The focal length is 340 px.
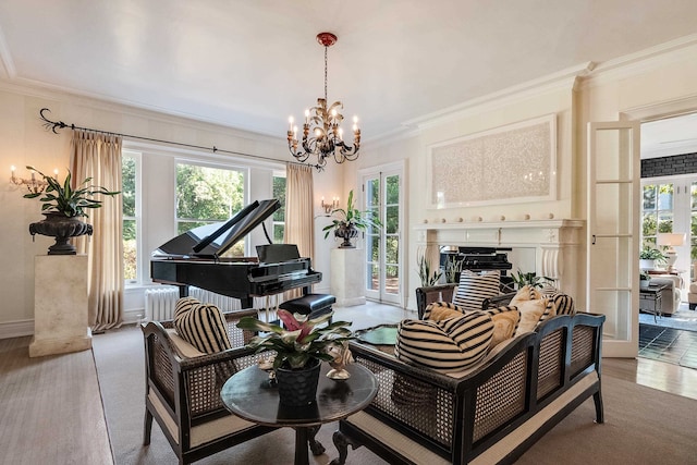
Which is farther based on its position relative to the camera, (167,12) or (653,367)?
(653,367)

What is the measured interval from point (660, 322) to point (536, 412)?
4659 millimetres

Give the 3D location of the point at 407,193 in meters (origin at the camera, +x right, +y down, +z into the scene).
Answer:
(1.00, -0.66, 5.71)

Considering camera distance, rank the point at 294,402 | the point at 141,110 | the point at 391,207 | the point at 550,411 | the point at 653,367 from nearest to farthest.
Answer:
the point at 294,402, the point at 550,411, the point at 653,367, the point at 141,110, the point at 391,207

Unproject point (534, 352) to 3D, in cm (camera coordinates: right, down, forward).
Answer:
(91, 59, 166)

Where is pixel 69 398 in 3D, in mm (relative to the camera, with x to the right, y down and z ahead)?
(-2130, 1262, 2596)

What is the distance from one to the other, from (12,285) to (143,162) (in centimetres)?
207

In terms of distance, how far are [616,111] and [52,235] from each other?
599 cm

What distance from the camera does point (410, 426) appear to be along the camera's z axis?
1489mm

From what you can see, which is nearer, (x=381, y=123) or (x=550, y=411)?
(x=550, y=411)

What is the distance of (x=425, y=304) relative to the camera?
3.55 m

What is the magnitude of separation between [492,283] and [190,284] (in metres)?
3.21

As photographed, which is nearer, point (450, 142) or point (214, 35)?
point (214, 35)

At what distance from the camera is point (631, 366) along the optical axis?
3.24 m

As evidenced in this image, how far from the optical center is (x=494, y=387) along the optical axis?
1.48 metres

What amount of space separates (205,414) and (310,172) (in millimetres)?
5038

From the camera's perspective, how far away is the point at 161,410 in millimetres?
1778

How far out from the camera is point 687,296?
6.00 metres

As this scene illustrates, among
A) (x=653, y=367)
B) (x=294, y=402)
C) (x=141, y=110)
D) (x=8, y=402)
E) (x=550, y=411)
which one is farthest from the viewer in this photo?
(x=141, y=110)

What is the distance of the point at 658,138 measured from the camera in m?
5.77

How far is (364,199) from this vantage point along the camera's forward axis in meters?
6.51

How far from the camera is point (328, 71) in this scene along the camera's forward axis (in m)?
3.59

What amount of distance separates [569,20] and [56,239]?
17.3 feet
